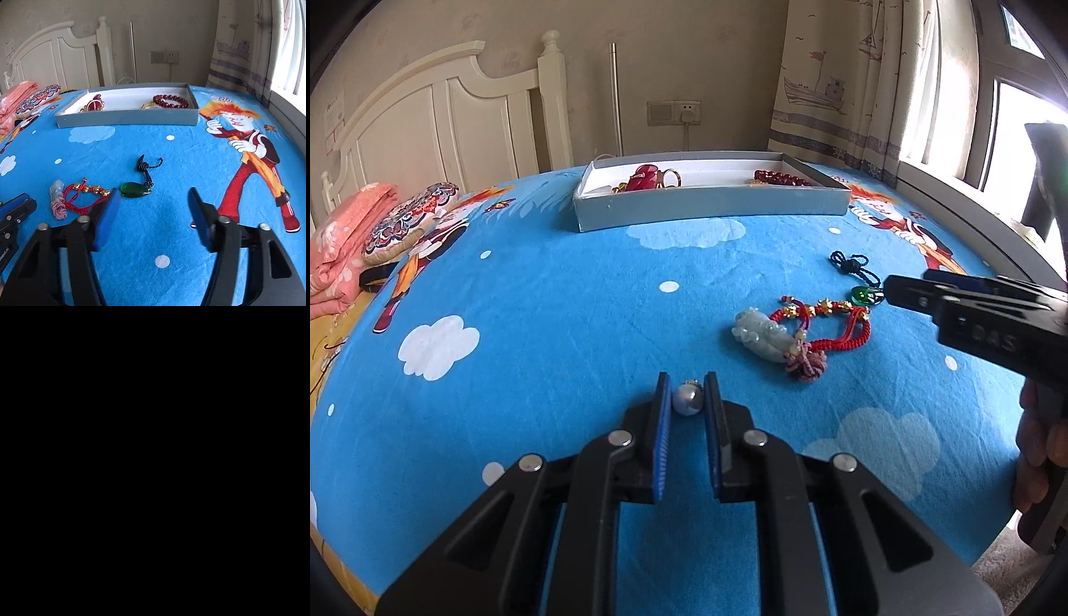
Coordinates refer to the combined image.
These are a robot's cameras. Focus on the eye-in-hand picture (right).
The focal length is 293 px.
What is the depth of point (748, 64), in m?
0.693
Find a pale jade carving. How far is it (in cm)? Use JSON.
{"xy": [758, 332], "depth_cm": 14.1}
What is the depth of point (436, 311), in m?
0.171
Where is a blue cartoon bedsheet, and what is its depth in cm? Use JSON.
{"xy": [547, 309], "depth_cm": 17.2}
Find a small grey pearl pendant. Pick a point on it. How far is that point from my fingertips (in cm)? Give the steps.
Where the fingertips would meet: at (687, 387), depth ≈ 13.1 cm
Small grey pearl pendant: at (688, 399), depth ≈ 11.5 cm
Ahead = object depth − fingertip depth = 11.5 − 13.1 = -1.6 cm
Right of the fingertips ≈ 0.1 cm
Down from the fingertips ≈ 0.1 cm
Distance = √(ahead² + right² + down²) = √((-1.6)² + 0.1² + 0.1²) = 1.6 cm
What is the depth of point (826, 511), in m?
0.055
